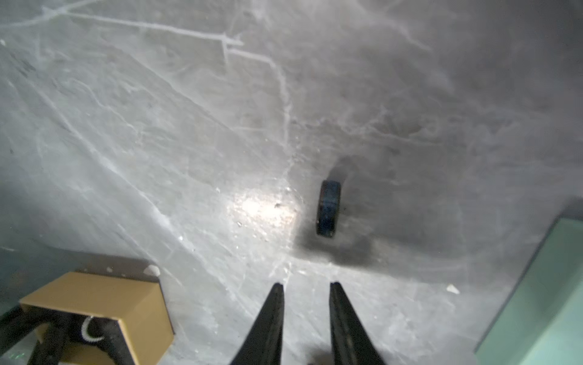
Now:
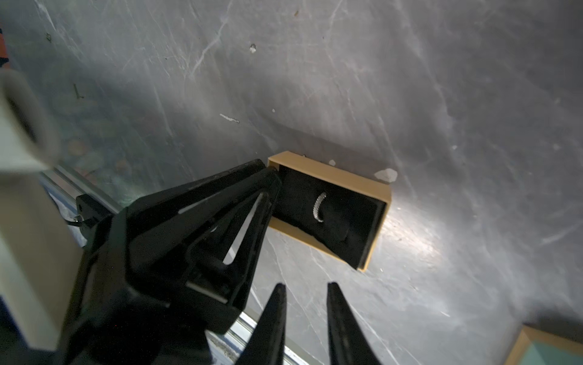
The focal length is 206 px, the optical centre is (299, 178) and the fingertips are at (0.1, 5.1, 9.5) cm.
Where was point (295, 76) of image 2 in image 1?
[41, 203]
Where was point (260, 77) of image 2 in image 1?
[14, 208]
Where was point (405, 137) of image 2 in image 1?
[145, 237]
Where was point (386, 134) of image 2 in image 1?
[131, 237]
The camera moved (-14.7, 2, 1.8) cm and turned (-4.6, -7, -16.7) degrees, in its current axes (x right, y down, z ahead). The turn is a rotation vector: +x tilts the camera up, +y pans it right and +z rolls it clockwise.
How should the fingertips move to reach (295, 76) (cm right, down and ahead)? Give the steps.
Same point in image 1: (41, 203)
Lens distortion: small
With the camera's turn undone = (41, 203) rotated by (4.6, 7, 16.7) degrees = (101, 122)
Disparity in x = 101 - 295 = -194 px
Pixels from centre = 101 - 299 = -198 px
Depth = (focal length * move right - pixels from centre * move ahead) / disparity = (206 * (-14.7) - (-198) * 1.8) / (-194) = (-3028.2 - (-356.4)) / (-194) = -2671.8 / (-194) = 13.8 cm
Right of the camera ~ -0.3 cm
Down from the camera ~ -6.4 cm
Offset = (right, down, depth) - fingertips = (-0.3, -6.4, 13.8) - (0.1, 5.1, 9.5) = (-0.4, -11.5, 4.3) cm
Would the fingertips close on that exact spot? no
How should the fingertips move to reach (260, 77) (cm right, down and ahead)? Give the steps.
Same point in image 1: (14, 208)
Lens distortion: small
With the camera's turn undone = (14, 208) rotated by (4.6, 7, 16.7) degrees = (80, 120)
Disparity in x = 80 - 260 = -180 px
Pixels from centre = 80 - 299 = -219 px
Depth = (focal length * move right - pixels from centre * move ahead) / disparity = (206 * (-14.7) - (-219) * 1.8) / (-180) = (-3028.2 - (-394.2)) / (-180) = -2634 / (-180) = 14.6 cm
Right of the camera ~ -2.8 cm
Down from the camera ~ -6.8 cm
Offset = (right, down, depth) - fingertips = (-2.8, -6.8, 14.6) - (0.1, 5.1, 9.5) = (-2.9, -11.9, 5.1) cm
Would the fingertips close on that exact spot? no
